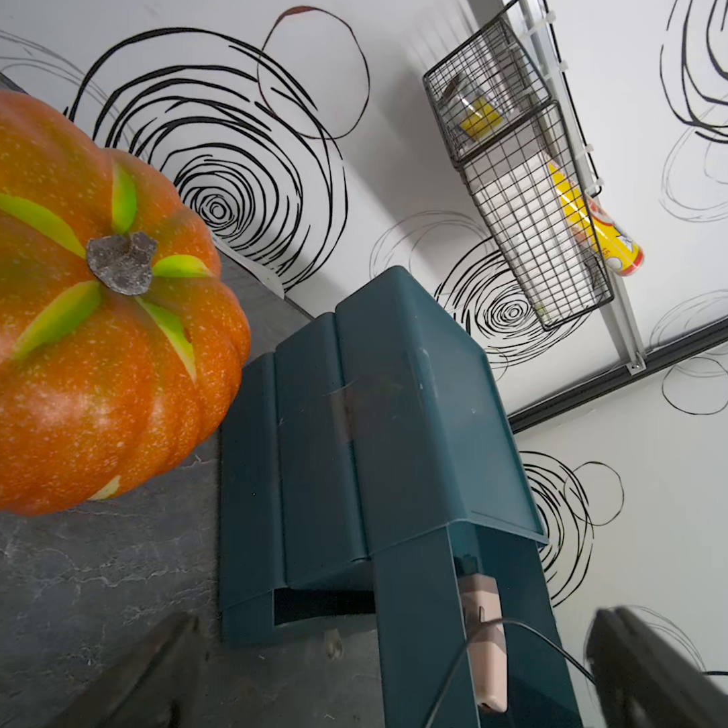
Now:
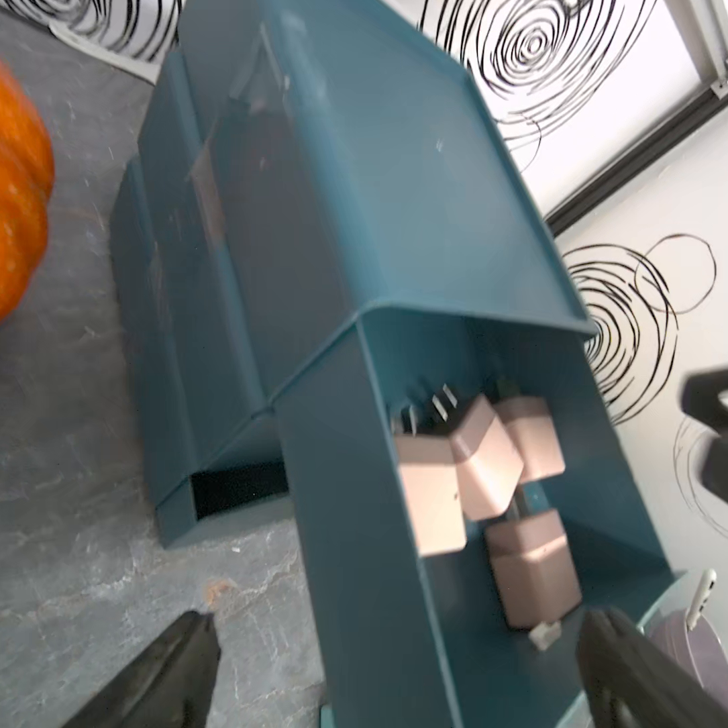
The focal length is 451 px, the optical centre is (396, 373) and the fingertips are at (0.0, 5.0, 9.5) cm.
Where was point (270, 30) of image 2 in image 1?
[412, 353]
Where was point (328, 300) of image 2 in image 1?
[428, 509]
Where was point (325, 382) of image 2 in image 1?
[417, 552]
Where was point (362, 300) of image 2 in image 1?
[453, 517]
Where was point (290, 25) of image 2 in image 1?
[423, 353]
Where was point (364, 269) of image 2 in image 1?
[455, 500]
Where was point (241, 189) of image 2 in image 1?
[373, 423]
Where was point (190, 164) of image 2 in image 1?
[330, 389]
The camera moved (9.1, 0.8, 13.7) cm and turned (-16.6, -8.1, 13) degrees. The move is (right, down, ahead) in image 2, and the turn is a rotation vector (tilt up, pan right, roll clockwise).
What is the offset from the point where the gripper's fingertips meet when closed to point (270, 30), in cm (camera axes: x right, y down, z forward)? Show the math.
Match in image 1: (412, 353)
Lens distortion: small
With the camera's turn undone = (412, 353) rotated by (16.6, 8.1, -13) degrees = (458, 205)
Shift in x = 458 − 270 = 188 px
Pixels from centre = 458 − 396 = 62 px
Depth = (focal length × move right − pixels from centre × move ahead) ÷ shift = (451 × 9.1 − 62 × 13.7) ÷ 188 = (4104.1 − 849.4) ÷ 188 = 3254.7 ÷ 188 = 17.3 cm
Right of the camera ≈ -4.9 cm
Down from the camera ≈ -12.4 cm
From the fingertips = (right, down, depth) − fingertips = (-4.9, -12.4, 17.3) − (0.0, 5.0, 9.5) = (-4.9, -17.4, 7.8) cm
Is that point where the fingertips would close? no
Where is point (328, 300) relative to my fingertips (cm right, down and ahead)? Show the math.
Match in image 1: (428, 509)
Lens distortion: small
With the camera's turn undone = (428, 509) rotated by (16.6, 8.1, -13) degrees = (505, 359)
Shift in x = 505 − 328 = 177 px
Pixels from centre = 505 − 396 = 109 px
Depth = (focal length × move right − pixels from centre × move ahead) ÷ shift = (451 × 9.1 − 109 × 13.7) ÷ 177 = (4104.1 − 1493.3) ÷ 177 = 2610.8 ÷ 177 = 14.8 cm
Right of the camera ≈ -2.2 cm
Down from the camera ≈ -2.2 cm
From the fingertips = (right, down, depth) − fingertips = (-2.2, -2.2, 14.8) − (0.0, 5.0, 9.5) = (-2.2, -7.2, 5.3) cm
Is that point where the fingertips would close? no
